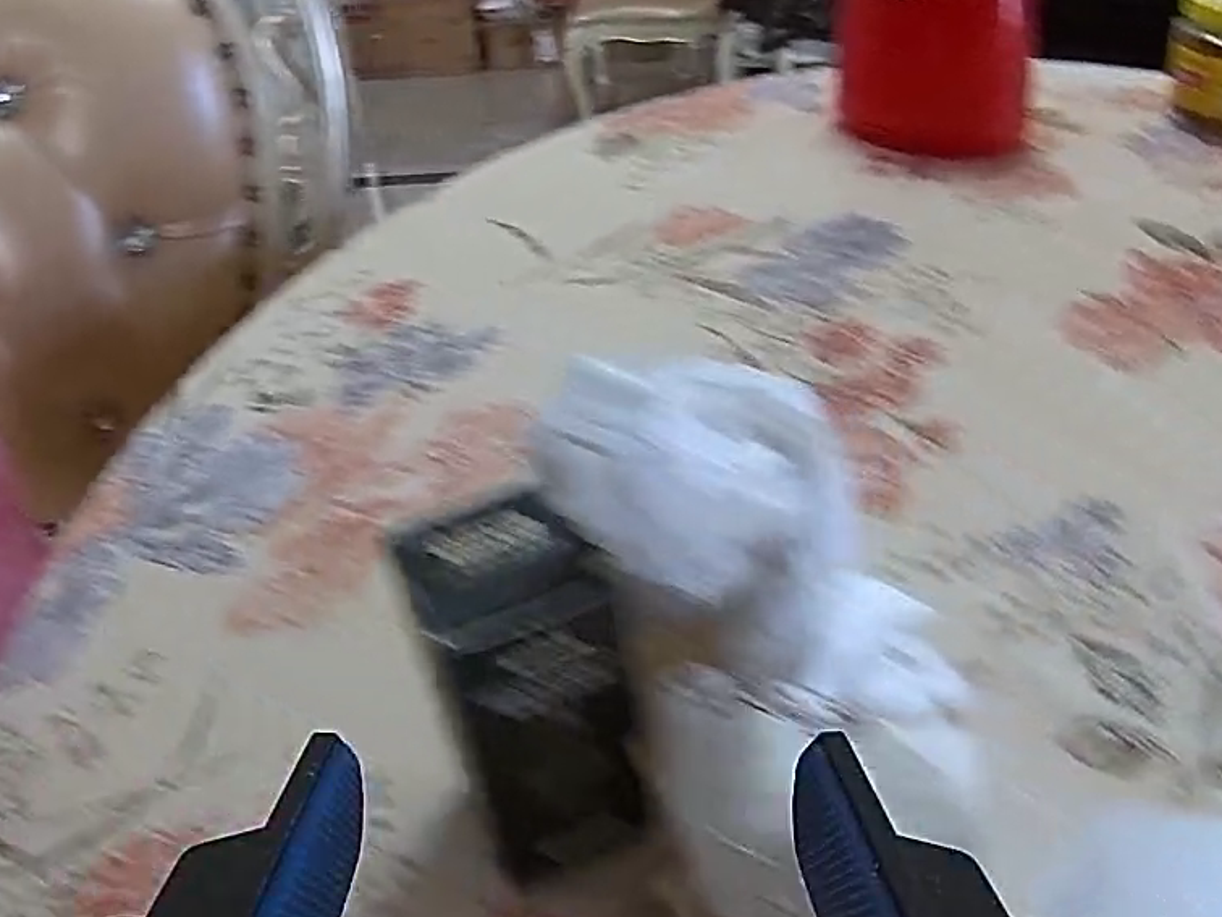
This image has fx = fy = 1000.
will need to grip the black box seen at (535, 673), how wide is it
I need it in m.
It's about 0.036 m across.
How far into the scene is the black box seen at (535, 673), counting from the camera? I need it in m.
Approximately 0.188 m.
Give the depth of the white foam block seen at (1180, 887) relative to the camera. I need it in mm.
144 mm, roughly.
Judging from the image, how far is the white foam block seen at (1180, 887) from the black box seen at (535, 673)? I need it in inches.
Looks like 5.0 in.
